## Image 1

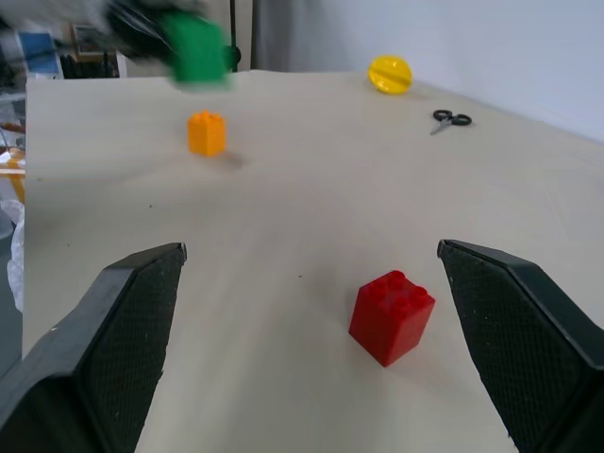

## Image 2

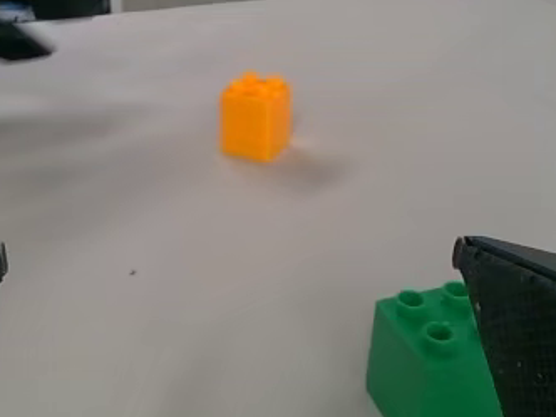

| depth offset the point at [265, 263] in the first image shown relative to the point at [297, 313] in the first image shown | 3.7 cm |
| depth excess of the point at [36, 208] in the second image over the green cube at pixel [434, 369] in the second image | 14.3 cm |
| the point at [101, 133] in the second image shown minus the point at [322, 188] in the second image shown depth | 5.5 cm |
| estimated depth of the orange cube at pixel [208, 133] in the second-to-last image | 39.9 cm |
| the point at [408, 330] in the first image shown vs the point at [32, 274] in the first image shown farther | the point at [32, 274] in the first image shown |
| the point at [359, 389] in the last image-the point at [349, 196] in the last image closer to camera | the point at [359, 389] in the last image |
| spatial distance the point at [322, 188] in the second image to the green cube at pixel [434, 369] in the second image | 17.6 cm |
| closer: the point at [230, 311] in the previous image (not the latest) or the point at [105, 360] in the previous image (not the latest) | the point at [105, 360] in the previous image (not the latest) |
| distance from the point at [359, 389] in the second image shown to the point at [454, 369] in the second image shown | 4.9 cm |
